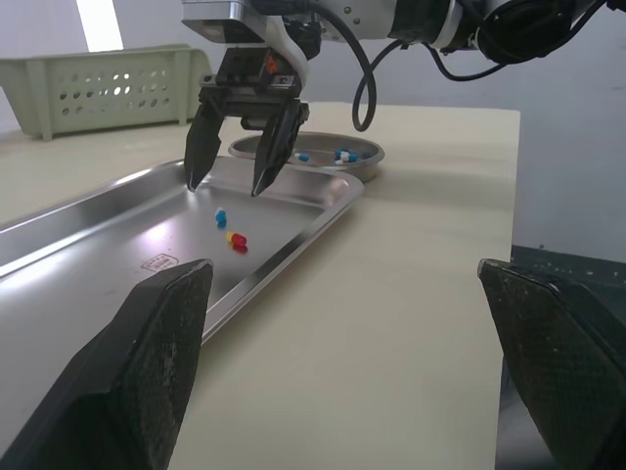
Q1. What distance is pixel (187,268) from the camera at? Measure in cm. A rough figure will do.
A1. 9 cm

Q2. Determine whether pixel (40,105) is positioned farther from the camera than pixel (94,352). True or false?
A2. true

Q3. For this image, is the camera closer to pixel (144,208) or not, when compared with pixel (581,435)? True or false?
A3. false

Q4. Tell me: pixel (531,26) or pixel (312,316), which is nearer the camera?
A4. pixel (312,316)

